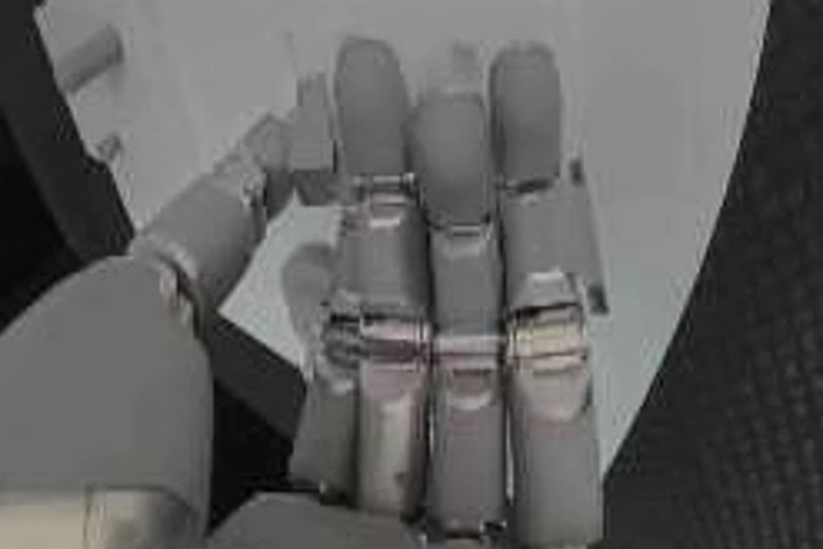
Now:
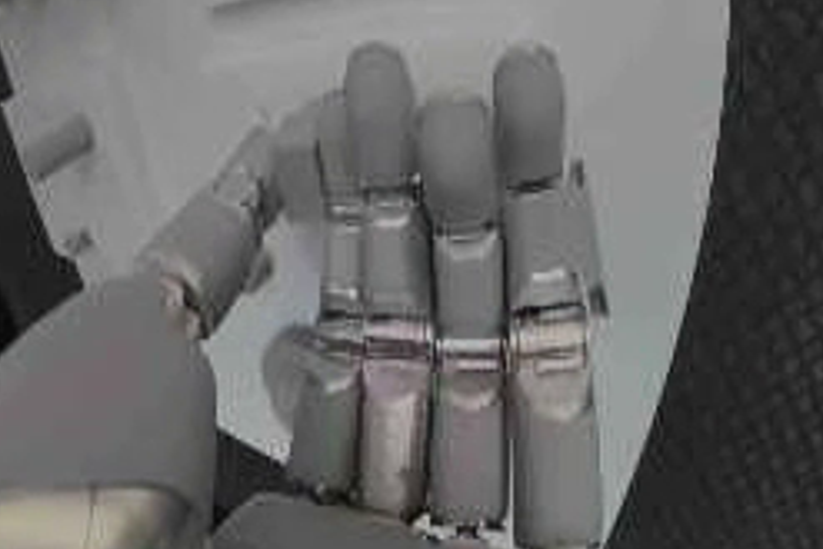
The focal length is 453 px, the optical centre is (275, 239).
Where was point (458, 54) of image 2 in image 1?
[489, 8]
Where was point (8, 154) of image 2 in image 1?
[41, 62]
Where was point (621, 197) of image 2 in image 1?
[641, 170]
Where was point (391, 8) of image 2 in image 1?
out of view
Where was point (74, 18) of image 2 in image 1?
out of view
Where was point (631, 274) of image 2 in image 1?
[645, 246]
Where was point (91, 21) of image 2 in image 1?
out of view
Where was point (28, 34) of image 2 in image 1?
out of view
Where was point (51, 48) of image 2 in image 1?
out of view
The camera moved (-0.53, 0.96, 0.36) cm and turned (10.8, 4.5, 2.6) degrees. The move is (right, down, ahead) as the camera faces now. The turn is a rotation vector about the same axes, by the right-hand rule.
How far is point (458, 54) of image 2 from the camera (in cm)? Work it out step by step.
Match in image 1: (489, 8)
Lens distortion: too large to triangulate
Depth ≈ 11.0 cm
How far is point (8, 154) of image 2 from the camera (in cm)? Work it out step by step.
Match in image 1: (41, 62)
Lens distortion: too large to triangulate
Depth ≈ 36.1 cm
